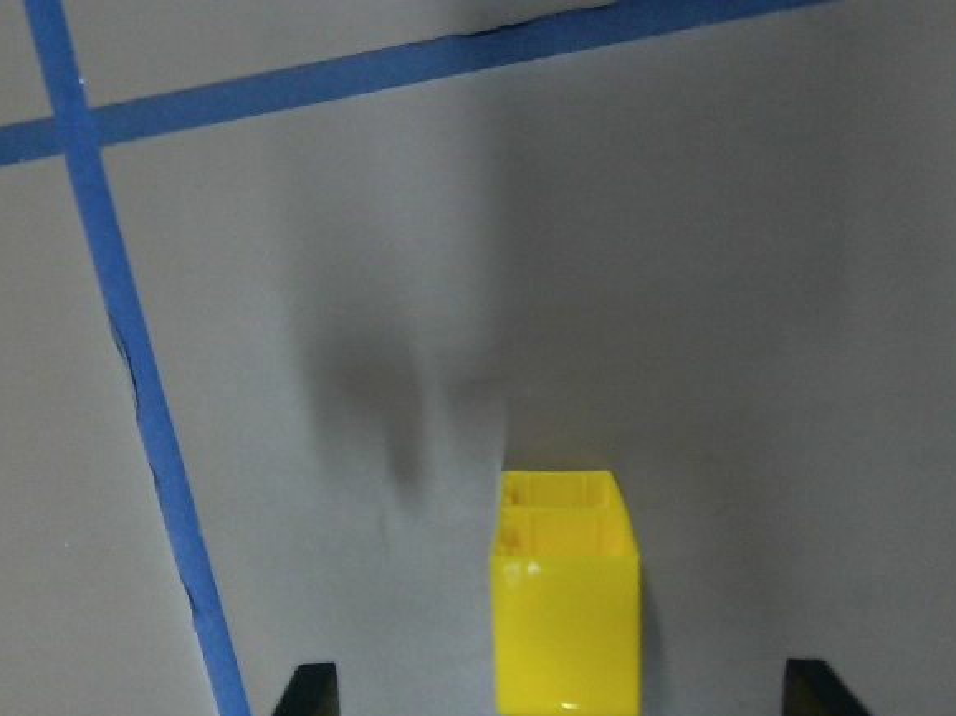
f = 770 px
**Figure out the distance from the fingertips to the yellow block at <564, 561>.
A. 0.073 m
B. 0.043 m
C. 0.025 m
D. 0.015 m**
C

